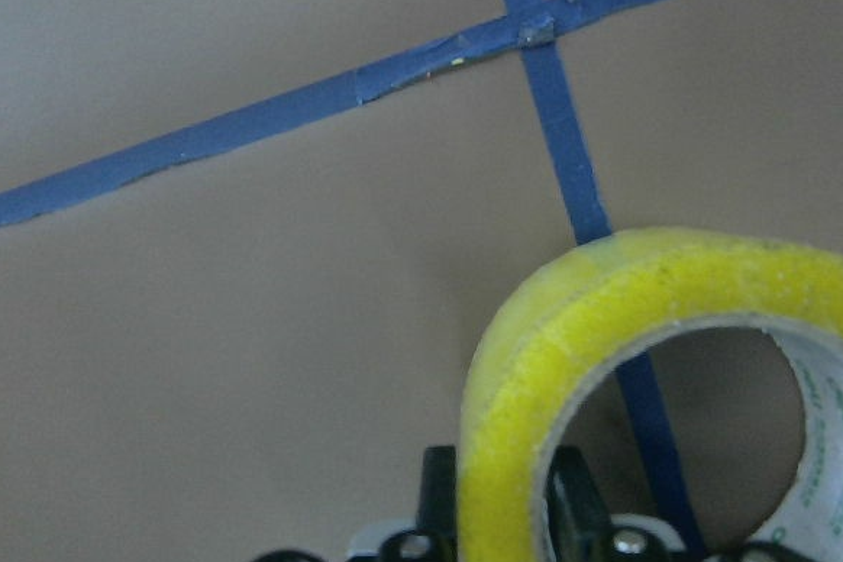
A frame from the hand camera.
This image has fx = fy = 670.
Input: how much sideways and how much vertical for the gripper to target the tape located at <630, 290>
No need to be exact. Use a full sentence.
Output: You point straight at the tape located at <630, 290> after moving 22 mm right and 52 mm up.
